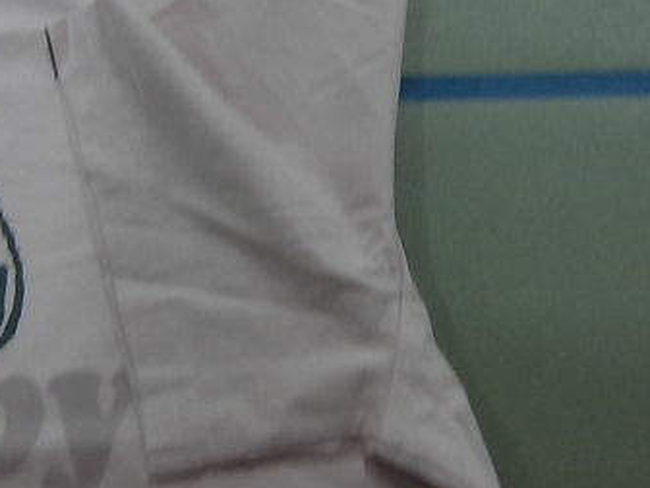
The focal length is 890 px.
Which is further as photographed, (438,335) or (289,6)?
(289,6)

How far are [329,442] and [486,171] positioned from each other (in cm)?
10.5

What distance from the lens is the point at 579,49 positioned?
311 mm

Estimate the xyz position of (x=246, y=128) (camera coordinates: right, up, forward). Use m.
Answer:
(-0.029, 0.042, 0.325)

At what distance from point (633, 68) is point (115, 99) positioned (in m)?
0.189

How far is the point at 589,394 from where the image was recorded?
0.939 ft

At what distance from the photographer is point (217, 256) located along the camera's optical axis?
1.040 ft

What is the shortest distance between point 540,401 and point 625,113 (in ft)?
0.335

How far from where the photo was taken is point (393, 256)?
306mm

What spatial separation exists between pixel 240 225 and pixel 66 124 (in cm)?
8.0

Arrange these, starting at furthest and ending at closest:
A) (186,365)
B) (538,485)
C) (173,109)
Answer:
(173,109), (186,365), (538,485)

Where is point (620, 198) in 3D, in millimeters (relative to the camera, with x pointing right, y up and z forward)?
(99, 15, 297)

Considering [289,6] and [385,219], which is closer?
[385,219]

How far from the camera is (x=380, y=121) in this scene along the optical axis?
1.035ft

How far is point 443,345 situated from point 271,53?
4.87 inches

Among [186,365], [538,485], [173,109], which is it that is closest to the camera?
[538,485]

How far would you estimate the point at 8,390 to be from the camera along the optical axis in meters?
0.320

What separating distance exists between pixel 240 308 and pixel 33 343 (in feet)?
0.246

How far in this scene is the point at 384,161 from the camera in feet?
1.026

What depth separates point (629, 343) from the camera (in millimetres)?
287

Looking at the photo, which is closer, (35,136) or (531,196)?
(531,196)

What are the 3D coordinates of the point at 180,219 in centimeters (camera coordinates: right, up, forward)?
(-5.1, 0.9, 32.2)

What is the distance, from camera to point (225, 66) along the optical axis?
331mm
